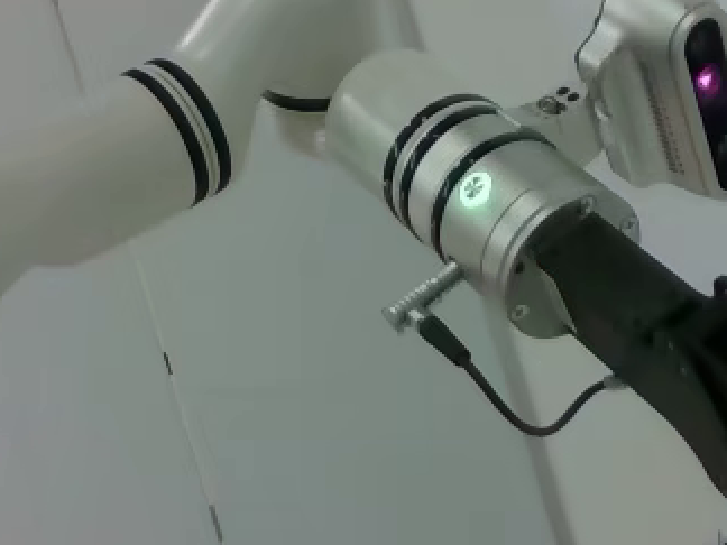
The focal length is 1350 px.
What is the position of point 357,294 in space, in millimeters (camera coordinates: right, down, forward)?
(-7, 26, 1605)

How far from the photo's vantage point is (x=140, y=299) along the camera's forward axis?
1572 millimetres

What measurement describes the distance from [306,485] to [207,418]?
14.3cm

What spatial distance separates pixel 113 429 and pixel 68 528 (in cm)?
12.6

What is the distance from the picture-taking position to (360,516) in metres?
1.62

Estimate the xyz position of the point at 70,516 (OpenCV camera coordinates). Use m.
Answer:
(-0.339, 0.284, 1.572)

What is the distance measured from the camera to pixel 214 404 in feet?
5.23

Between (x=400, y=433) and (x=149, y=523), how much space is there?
314mm

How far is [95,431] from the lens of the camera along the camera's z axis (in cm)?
157.3

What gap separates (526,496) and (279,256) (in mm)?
421

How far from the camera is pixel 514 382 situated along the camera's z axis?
161.4 cm

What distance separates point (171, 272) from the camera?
157.5 cm

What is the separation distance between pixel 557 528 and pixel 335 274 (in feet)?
1.37

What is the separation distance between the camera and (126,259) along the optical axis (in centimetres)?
156.7

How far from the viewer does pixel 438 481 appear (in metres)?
1.63

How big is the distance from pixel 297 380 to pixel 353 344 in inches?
3.11

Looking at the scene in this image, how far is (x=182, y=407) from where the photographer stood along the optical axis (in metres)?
1.59

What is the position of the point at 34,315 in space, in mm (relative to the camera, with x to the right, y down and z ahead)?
(-371, 49, 1553)
